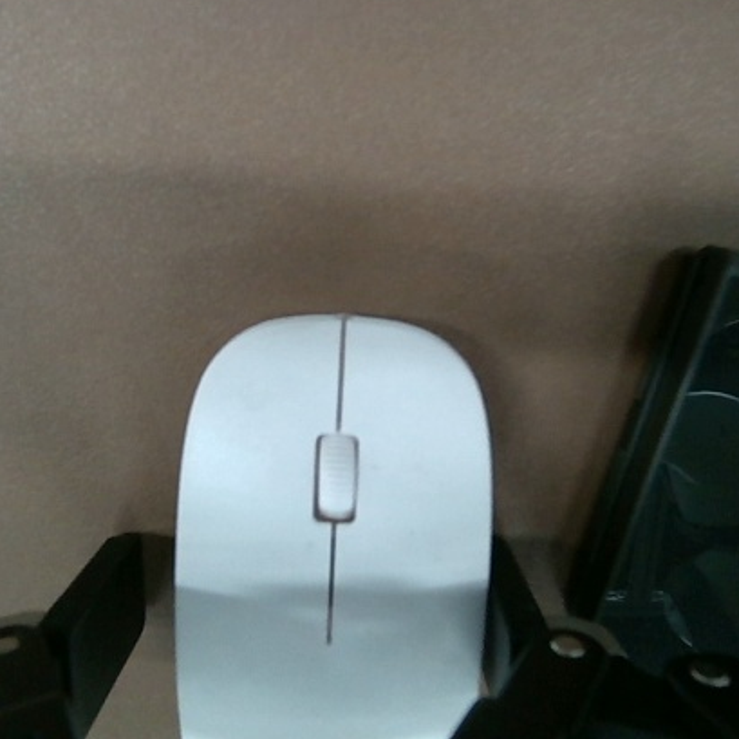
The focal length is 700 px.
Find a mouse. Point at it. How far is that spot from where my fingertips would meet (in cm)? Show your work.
Where the fingertips would meet: at (306, 592), depth: about 16.4 cm
Mouse: at (335, 501), depth: about 11.5 cm
Forward = object depth - fingertip depth = 11.5 - 16.4 = -4.9 cm
Right of the fingertips: about 0.8 cm
Down from the fingertips: about -3.4 cm
Total distance = sqrt(forward^2 + right^2 + down^2) = sqrt((-4.9)^2 + 0.8^2 + (-3.4)^2) = 6.0 cm
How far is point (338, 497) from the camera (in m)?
0.115
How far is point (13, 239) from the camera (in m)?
0.132
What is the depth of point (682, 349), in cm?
12.5
